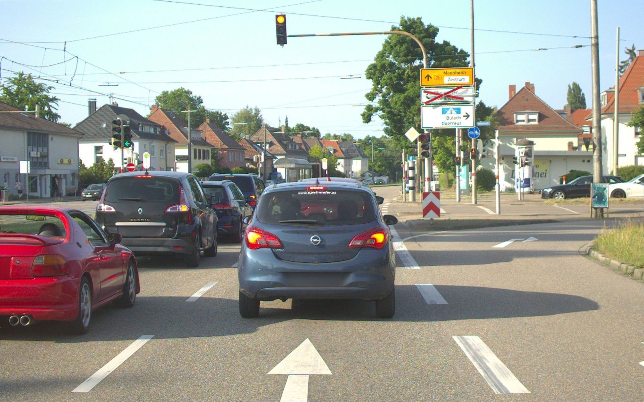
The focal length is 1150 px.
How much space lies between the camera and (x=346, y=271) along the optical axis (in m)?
11.9

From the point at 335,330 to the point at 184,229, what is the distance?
7929 millimetres

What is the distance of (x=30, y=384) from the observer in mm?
8350

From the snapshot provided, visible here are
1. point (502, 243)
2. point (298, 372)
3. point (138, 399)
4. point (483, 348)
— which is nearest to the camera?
point (138, 399)

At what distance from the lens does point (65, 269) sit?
10.5 m

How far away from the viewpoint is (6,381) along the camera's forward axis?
856cm

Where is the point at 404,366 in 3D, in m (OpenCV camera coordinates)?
(0.69, 1.37, 9.34)

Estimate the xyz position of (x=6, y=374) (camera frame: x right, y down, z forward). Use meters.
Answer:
(-2.40, 1.35, 8.81)

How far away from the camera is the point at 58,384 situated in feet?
27.7

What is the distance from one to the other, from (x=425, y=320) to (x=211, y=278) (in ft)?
19.1

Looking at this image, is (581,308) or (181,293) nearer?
(581,308)

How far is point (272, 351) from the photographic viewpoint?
399 inches

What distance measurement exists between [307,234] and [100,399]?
4409 mm

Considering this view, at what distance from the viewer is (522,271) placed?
62.1 feet

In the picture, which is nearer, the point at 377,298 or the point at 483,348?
the point at 483,348

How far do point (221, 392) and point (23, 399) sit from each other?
1.37 m

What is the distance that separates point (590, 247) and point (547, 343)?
1543cm

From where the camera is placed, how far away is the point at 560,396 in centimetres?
811

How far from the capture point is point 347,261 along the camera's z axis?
1192cm

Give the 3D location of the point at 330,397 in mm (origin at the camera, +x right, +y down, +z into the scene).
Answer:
(76, 1380, 7967)

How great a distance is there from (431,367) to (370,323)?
2812mm

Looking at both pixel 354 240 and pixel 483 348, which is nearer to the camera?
pixel 483 348

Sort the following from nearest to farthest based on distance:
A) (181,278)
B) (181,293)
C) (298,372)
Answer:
(298,372) → (181,293) → (181,278)
